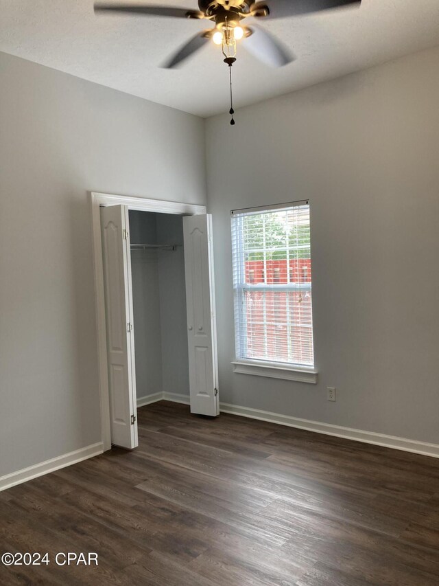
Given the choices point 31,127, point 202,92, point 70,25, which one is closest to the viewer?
point 70,25

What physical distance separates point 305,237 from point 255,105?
4.70 feet

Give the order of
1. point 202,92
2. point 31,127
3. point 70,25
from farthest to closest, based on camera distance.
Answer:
point 202,92 > point 31,127 > point 70,25

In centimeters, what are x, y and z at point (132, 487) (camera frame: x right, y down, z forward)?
(-61, 137, 335)

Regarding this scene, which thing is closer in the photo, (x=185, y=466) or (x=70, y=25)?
(x=70, y=25)

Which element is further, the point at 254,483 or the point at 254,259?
the point at 254,259

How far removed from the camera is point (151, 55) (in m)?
3.52

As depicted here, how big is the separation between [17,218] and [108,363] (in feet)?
4.62

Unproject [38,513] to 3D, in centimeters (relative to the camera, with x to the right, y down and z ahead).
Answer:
(-116, 140, 303)

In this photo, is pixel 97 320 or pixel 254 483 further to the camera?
pixel 97 320

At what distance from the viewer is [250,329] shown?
4863 millimetres

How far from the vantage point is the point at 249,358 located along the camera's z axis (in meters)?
4.89

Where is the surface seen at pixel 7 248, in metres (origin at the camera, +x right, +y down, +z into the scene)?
(-1.54, -0.32, 3.45)

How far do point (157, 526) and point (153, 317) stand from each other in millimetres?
3054

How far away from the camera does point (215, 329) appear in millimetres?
4832

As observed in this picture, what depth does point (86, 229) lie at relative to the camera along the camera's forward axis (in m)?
3.97

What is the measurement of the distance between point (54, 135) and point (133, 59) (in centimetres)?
85

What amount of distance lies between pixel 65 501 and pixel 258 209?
3033mm

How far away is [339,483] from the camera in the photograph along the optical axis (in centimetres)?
328

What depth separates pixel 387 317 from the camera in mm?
3879

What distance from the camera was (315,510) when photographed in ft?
9.62

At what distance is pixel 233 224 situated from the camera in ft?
16.2

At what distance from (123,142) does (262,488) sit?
311 cm
